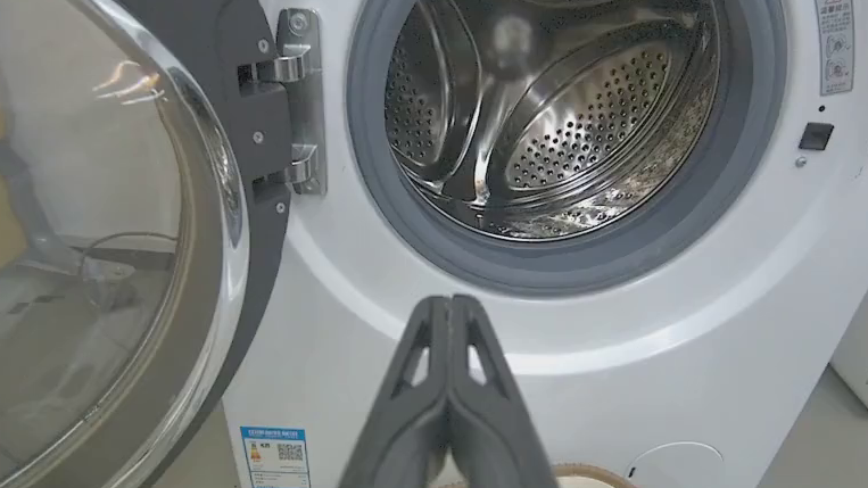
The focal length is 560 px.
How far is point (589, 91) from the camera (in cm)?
77.2
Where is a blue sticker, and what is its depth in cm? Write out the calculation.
Pixel: (275, 445)
Edge pixels: (245, 460), (307, 460)
Apparent span = 307 - 245 = 62 px
Real span: about 7.0 cm
Distance = focal length * real span / apparent span = 560 * 7.0 / 62 = 63.2 cm
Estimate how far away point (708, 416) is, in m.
0.583
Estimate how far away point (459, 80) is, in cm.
77.6
